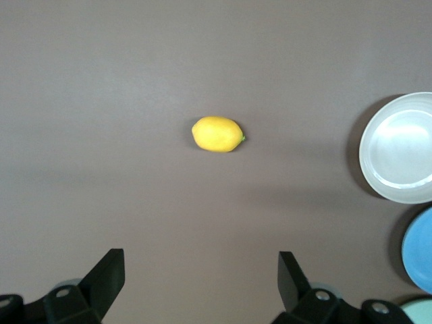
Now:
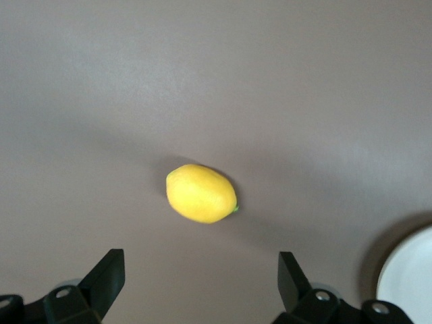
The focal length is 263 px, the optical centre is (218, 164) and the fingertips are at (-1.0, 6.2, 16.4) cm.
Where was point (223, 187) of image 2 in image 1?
[230, 123]
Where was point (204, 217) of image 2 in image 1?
[221, 146]
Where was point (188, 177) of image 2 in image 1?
[205, 122]
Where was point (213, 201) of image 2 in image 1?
[225, 132]
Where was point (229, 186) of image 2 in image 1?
[233, 122]
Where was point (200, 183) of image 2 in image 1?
[214, 123]
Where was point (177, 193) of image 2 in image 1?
[201, 135]
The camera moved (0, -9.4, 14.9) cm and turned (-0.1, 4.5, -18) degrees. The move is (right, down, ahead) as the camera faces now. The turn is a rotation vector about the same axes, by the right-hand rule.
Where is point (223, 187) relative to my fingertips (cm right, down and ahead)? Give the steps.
Match in image 1: (230, 123)
Lens distortion: small
With the camera's turn undone = (230, 123) rotated by (0.1, -4.5, 18) degrees = (222, 125)
Parallax in y = 125 - 187 = -62 px
Pixels from centre = 125 - 164 = -39 px
Depth = (focal length * move down - pixels from centre * move ahead) / parallax = (263 * (-9.4) - (-39) * 14.9) / (-62) = (-2472.2 - (-581.1)) / (-62) = -1891.1 / (-62) = 30.5 cm
Right of the camera = (x - centre x) * depth / focal length = (223 - 218) * 30.5 / 263 = 0.6 cm
Down from the camera = (y - centre y) * depth / focal length = (187 - 164) * 30.5 / 263 = 2.7 cm
From the fingertips = (right, down, depth) - fingertips = (0.6, 2.7, 30.5) - (-1.0, 6.2, 16.4) = (1.6, -3.5, 14.1) cm
Would closing now pinch that exact spot? no
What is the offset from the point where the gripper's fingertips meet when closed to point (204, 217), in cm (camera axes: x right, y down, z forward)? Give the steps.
Match in image 1: (221, 146)
Lens distortion: small
With the camera's turn undone = (221, 146) rotated by (0.1, -4.5, 18) degrees = (206, 144)
Parallax in y = 144 - 217 = -73 px
Pixels from centre = 144 - 164 = -20 px
Depth = (focal length * move down - pixels from centre * move ahead) / parallax = (263 * (-9.4) - (-20) * 14.9) / (-73) = (-2472.2 - (-298)) / (-73) = -2174.2 / (-73) = 29.8 cm
Right of the camera = (x - centre x) * depth / focal length = (204 - 218) * 29.8 / 263 = -1.6 cm
Down from the camera = (y - centre y) * depth / focal length = (217 - 164) * 29.8 / 263 = 6.0 cm
From the fingertips = (right, down, depth) - fingertips = (-1.6, 6.0, 29.8) - (-1.0, 6.2, 16.4) = (-0.6, -0.2, 13.4) cm
Would closing now pinch that exact spot? no
